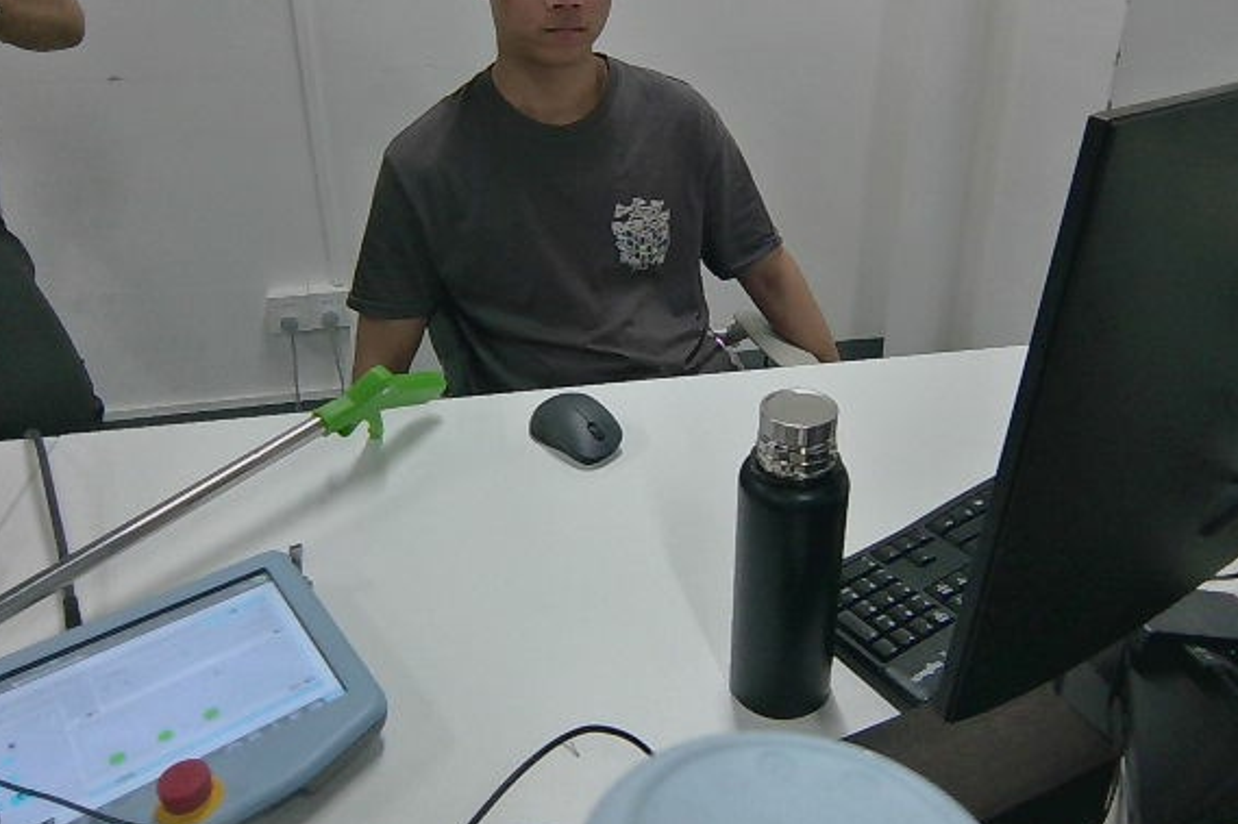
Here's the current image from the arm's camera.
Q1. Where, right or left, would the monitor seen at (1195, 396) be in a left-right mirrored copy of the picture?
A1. left

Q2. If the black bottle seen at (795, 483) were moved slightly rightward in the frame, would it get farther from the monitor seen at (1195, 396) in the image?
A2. no

